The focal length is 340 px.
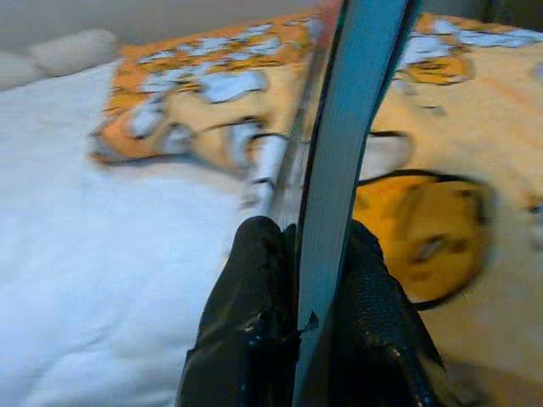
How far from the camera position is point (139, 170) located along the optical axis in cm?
51.7

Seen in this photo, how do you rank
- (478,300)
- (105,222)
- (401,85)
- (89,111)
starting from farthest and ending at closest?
1. (89,111)
2. (401,85)
3. (105,222)
4. (478,300)

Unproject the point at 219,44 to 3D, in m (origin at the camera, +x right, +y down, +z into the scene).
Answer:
(-0.159, -0.497, 1.082)

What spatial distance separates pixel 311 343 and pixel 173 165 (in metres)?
0.476

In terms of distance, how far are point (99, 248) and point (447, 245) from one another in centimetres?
35.8

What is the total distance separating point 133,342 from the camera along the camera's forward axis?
0.324m

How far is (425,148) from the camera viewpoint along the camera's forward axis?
0.318 meters

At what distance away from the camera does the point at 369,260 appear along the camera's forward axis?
0.221 feet

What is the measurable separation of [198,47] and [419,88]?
77.2 centimetres

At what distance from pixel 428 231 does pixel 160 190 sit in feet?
1.107

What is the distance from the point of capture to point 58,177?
21.61 inches

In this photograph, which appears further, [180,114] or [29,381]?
[180,114]

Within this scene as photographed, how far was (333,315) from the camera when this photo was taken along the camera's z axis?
0.064 m

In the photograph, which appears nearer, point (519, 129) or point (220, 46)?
point (519, 129)

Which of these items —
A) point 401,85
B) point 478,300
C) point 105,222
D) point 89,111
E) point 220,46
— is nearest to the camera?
point 478,300

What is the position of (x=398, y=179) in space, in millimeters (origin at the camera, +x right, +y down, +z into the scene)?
(117, -21, 314)

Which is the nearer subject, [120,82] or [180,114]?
[180,114]

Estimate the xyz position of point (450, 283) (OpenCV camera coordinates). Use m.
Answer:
(0.130, 0.058, 0.247)

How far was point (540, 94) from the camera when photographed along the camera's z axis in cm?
48.5

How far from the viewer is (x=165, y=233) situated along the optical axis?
0.397 meters

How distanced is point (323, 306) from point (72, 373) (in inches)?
13.55

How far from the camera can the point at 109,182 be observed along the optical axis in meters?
0.505

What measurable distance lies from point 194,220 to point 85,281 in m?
0.131
